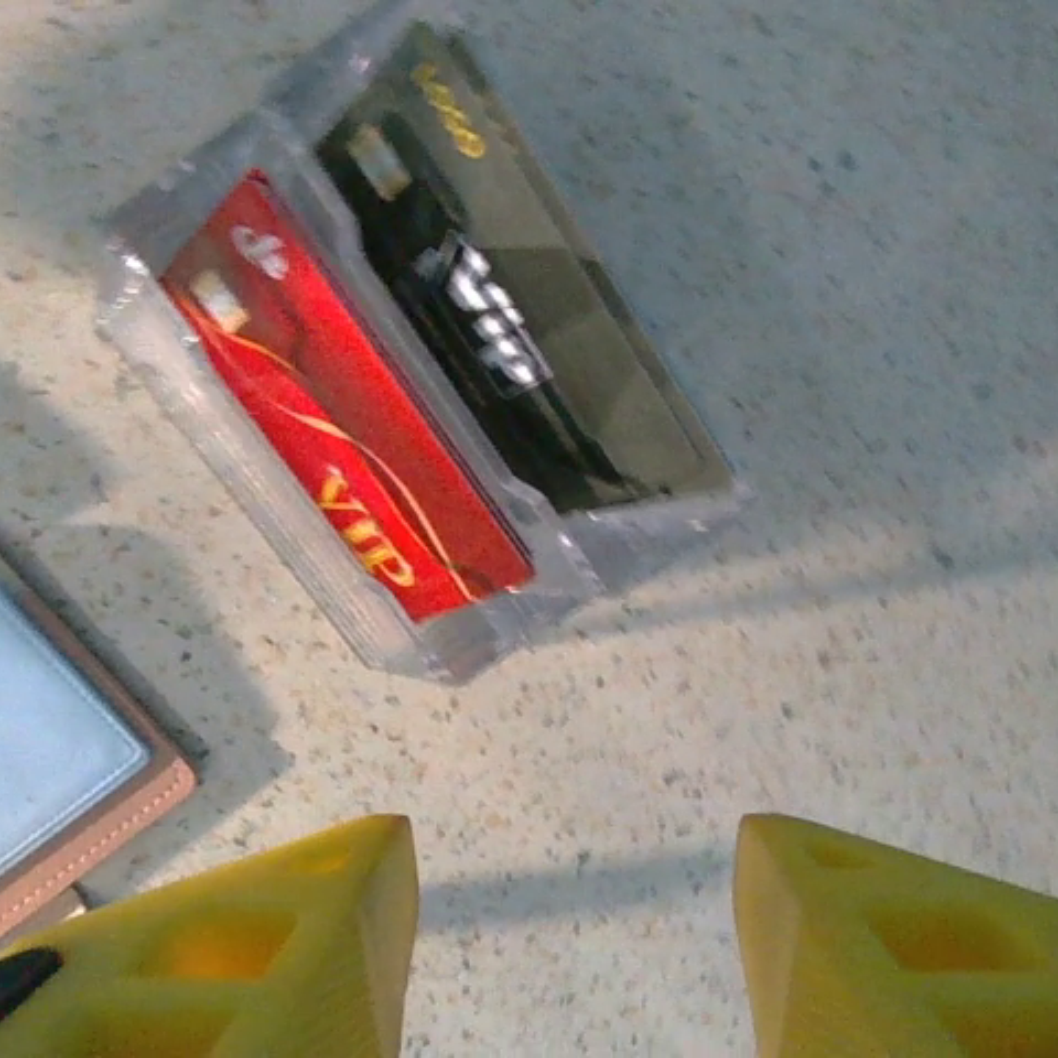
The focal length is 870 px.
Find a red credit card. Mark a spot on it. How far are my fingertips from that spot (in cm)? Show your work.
Where the fingertips would meet: pixel (575, 858), depth: about 9.3 cm
Red credit card: pixel (287, 347), depth: about 16.1 cm
Ahead = object depth - fingertip depth = 16.1 - 9.3 = 6.8 cm
Right of the fingertips: about -5.3 cm
Down from the fingertips: about -7.0 cm
Straight-line distance = sqrt(ahead^2 + right^2 + down^2) = sqrt(6.8^2 + (-5.3)^2 + (-7.0)^2) = 11.1 cm
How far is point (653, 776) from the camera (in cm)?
23.1
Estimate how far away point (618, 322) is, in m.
0.14
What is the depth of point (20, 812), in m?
0.19
